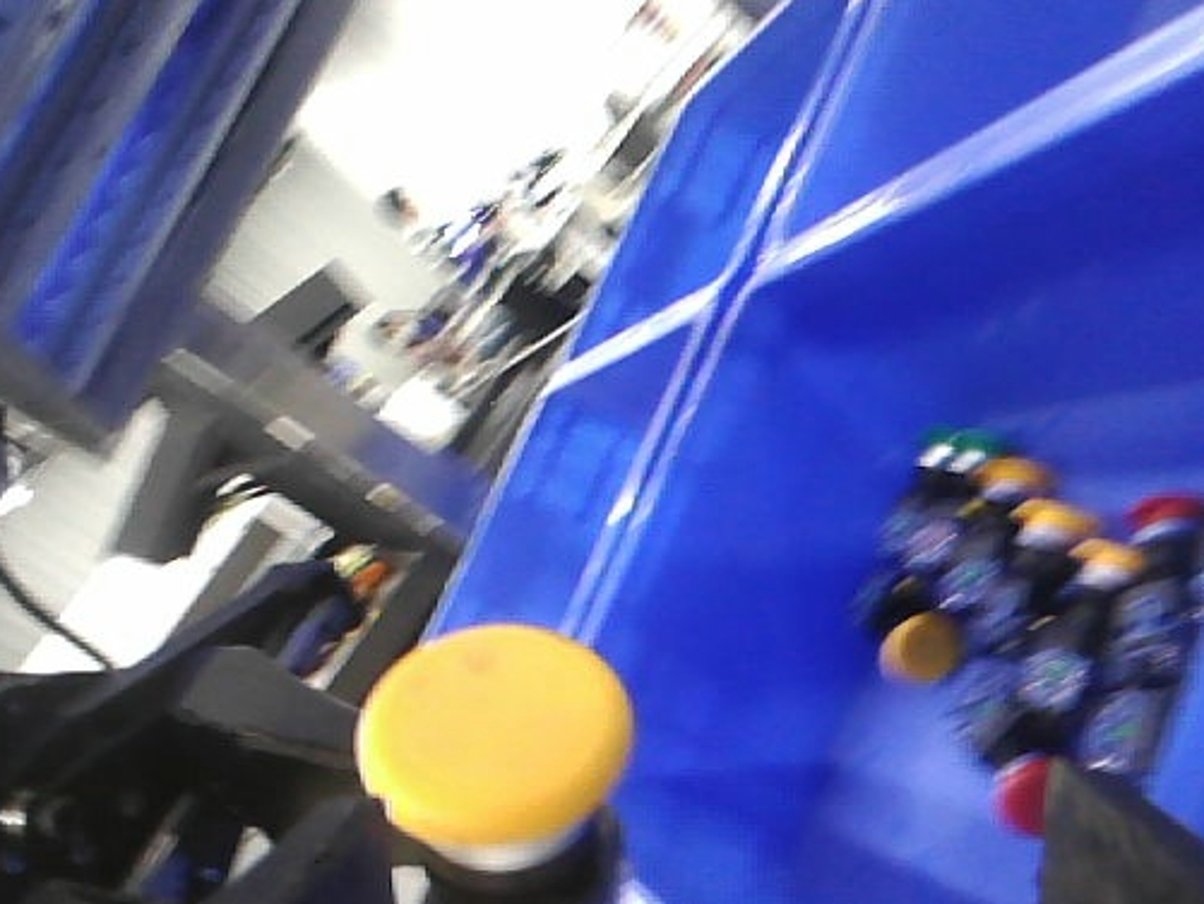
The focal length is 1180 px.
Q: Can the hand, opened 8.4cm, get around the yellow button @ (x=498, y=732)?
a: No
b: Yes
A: b: Yes
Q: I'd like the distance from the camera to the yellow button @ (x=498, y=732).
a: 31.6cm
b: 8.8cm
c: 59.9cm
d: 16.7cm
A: d: 16.7cm
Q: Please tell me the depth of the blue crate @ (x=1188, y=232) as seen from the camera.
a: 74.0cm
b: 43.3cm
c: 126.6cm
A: b: 43.3cm
